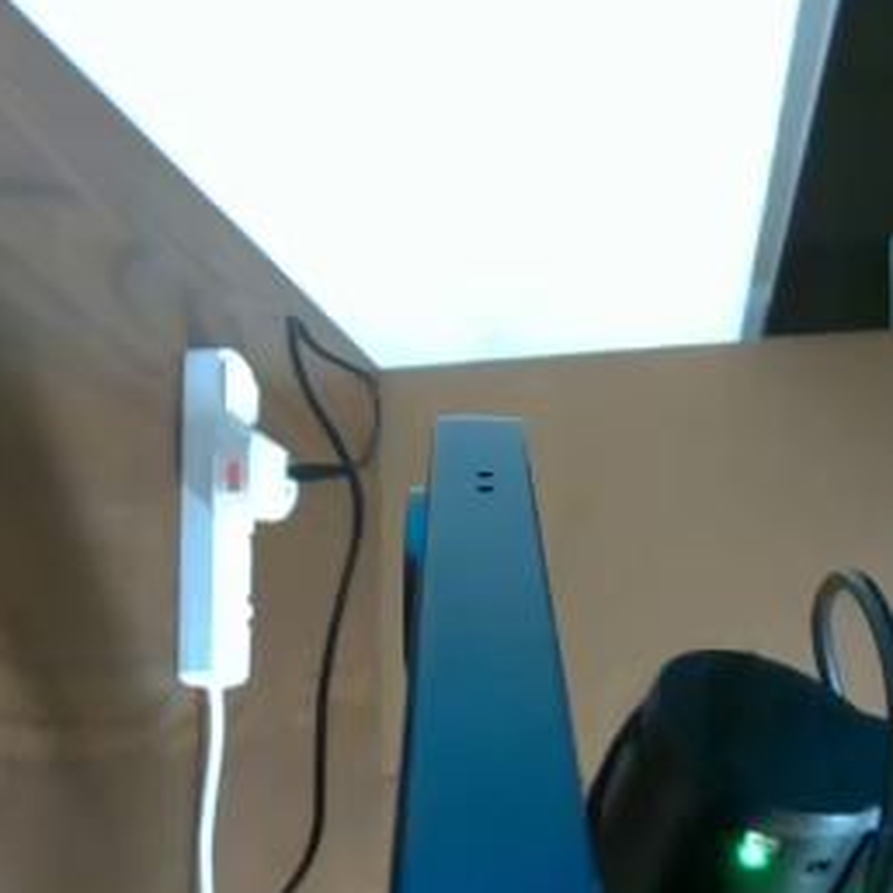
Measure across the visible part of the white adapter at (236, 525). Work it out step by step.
Physical size ≈ 20.4 cm
Endpoints: (233, 687), (240, 360)
Size in the image = √((240 − 233)² + (687 − 360)²) = 327 px
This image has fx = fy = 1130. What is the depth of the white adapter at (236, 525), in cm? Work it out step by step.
Distance = focal length × physical size ÷ size in the image = 1130 × 20.4 ÷ 327 = 70.5 cm
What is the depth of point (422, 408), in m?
1.09
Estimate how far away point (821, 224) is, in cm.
101.9
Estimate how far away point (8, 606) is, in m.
0.51
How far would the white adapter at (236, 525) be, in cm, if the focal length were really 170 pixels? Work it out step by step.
Distance = focal length × physical size ÷ size in the image = 170 × 20.4 ÷ 327 = 10.6 cm
